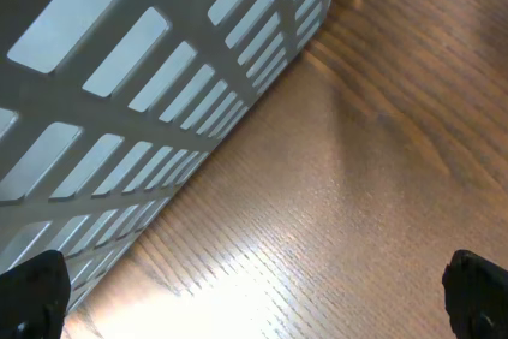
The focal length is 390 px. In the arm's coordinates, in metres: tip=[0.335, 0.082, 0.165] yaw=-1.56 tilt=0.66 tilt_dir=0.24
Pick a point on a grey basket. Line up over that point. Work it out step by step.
Grey basket: pixel (99, 52)
Going straight down, the gripper lands at: (296, 233)
Offset right in the picture ~ -0.030 m
Offset up in the picture ~ 0.050 m
Picture right, in the arm's axes = (cos(yaw), sin(yaw)) = (cos(-1.56), sin(-1.56)) = (0.011, -1.000)
Picture up, in the arm's axes = (-sin(yaw), cos(yaw)) = (1.000, 0.011)
Move = offset right * picture right + offset up * picture up = -0.030 * (0.011, -1.000) + 0.050 * (1.000, 0.011) = (0.050, 0.031) m
New position = tip + move = (0.335, 0.082) + (0.050, 0.031) = (0.385, 0.113) m
Distance to move = sqrt(0.050**2 + 0.031**2) = 0.059 m
Already lined up (within 0.02 m)? 0.059 >= 0.02, so no
